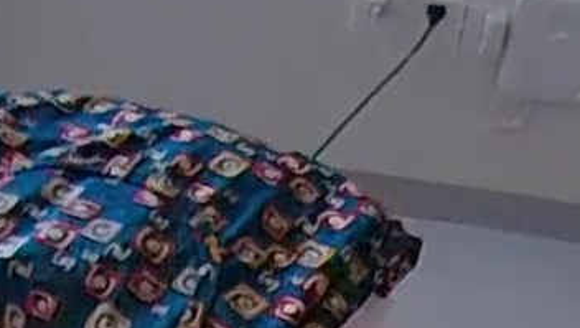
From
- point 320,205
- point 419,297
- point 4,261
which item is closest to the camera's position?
point 4,261

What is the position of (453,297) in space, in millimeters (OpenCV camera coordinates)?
(262, 213, 1579)

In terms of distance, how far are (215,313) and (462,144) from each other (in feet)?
3.518

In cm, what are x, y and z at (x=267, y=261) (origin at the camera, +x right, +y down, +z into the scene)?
(-1.1, 4.7, 47.7)

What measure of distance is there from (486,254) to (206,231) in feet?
3.788

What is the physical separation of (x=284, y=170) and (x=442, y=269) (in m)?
1.079

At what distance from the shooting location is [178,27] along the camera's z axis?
1.644 metres

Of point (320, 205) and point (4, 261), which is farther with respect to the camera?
point (320, 205)

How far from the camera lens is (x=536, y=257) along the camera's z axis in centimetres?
158.3

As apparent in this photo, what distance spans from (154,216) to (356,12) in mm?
998

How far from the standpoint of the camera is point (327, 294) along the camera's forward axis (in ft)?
1.546

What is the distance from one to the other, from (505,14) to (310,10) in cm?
28.9

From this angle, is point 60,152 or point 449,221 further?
point 449,221

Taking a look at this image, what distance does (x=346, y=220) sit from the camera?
0.506 metres

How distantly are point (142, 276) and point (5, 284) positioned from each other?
0.064 metres

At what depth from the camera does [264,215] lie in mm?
495

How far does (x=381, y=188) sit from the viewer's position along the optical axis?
1576 mm

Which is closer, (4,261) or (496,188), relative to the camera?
(4,261)

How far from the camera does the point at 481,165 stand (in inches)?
59.75

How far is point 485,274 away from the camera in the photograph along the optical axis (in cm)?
158.3

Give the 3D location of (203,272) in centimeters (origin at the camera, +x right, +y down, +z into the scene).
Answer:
(-4.1, 5.1, 46.3)

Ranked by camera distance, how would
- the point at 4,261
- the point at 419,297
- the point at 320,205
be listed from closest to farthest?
the point at 4,261 → the point at 320,205 → the point at 419,297

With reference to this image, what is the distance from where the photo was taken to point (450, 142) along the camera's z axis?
4.839ft
